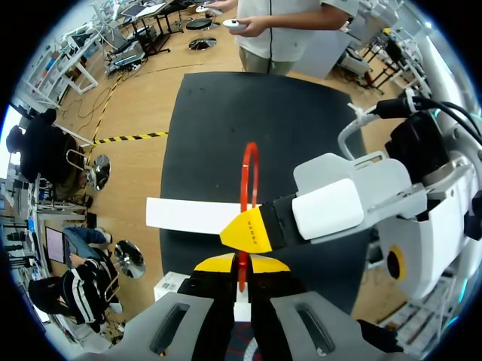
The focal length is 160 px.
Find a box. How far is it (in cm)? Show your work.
Location: (192, 216)
Endpoints: (191, 232), (193, 200)
Size in pixels = sqrt((193 - 191)^2 + (232 - 200)^2) = 32 px
True size ≈ 6.3 cm
Distance from the camera = focal length * true size / size in pixels = 160 * 6.3 / 32 = 31.5 cm
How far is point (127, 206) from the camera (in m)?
1.12
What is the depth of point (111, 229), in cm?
108.1
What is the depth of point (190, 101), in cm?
44.4
